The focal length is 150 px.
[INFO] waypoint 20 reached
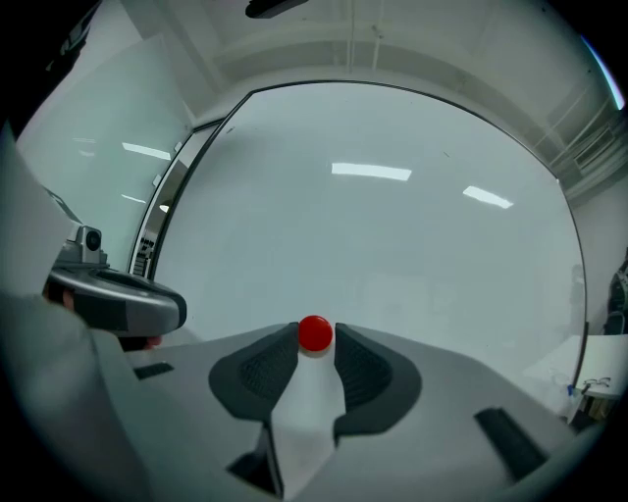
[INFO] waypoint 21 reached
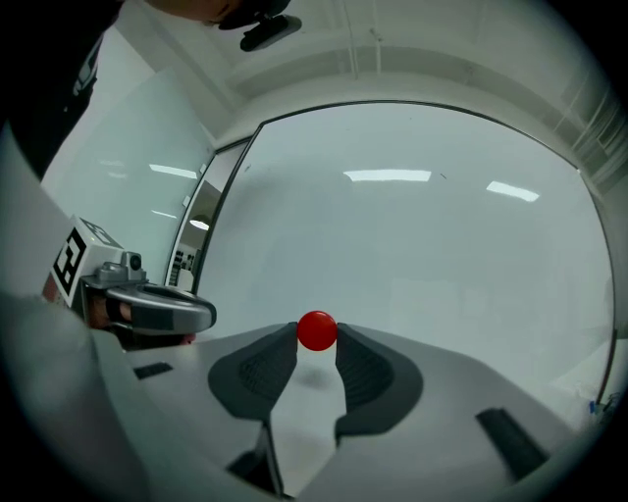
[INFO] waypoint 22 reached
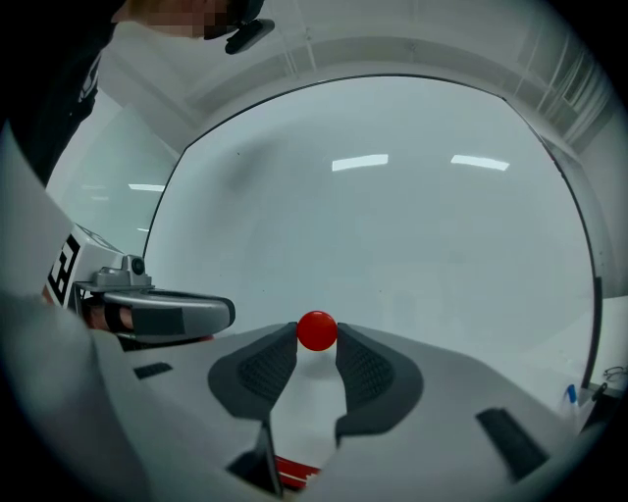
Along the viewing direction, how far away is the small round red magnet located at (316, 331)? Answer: 0.102 meters
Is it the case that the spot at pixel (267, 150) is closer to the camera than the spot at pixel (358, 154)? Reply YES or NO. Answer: NO
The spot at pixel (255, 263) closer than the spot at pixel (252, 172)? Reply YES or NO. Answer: YES
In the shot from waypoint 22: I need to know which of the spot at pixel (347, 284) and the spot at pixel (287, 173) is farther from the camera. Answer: the spot at pixel (287, 173)
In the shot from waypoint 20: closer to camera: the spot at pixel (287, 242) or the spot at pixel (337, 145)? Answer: the spot at pixel (287, 242)
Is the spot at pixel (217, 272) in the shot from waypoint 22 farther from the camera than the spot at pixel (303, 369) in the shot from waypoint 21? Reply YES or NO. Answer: YES
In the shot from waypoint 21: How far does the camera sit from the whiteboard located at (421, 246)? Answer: 0.158 meters
